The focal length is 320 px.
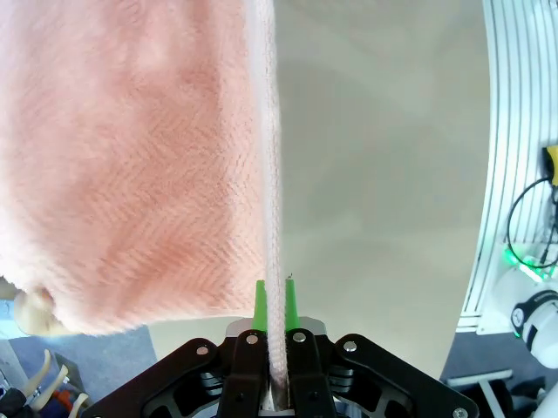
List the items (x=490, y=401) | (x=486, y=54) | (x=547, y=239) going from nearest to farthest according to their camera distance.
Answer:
(x=486, y=54) → (x=547, y=239) → (x=490, y=401)

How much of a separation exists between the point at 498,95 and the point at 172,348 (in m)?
0.84

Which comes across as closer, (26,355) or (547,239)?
(547,239)

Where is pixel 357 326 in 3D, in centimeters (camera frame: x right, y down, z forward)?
(13.6, 19.3, 50.9)

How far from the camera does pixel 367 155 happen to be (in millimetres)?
428

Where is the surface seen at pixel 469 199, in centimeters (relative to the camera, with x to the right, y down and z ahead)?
(29.2, -2.2, 42.3)

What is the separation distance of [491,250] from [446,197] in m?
0.29

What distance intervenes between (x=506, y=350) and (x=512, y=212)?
5.184 ft

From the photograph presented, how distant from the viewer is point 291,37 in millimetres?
394

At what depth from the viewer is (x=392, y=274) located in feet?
1.56

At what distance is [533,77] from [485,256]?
1.342 feet

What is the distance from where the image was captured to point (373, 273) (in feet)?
1.57

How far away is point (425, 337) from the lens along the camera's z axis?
1.641 ft

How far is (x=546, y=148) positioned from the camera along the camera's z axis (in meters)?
0.50

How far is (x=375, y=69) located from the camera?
39.2cm

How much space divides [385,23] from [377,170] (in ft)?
0.70

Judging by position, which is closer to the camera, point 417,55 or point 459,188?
point 417,55

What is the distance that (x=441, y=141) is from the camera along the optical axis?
1.333 ft

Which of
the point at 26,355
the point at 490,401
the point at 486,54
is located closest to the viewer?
the point at 486,54

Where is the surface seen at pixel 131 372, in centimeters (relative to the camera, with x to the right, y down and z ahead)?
(-103.6, 111.4, 186.4)

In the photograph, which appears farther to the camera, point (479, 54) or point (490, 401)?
point (490, 401)

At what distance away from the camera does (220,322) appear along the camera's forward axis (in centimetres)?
54.5

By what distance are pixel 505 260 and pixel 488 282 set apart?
0.06 metres
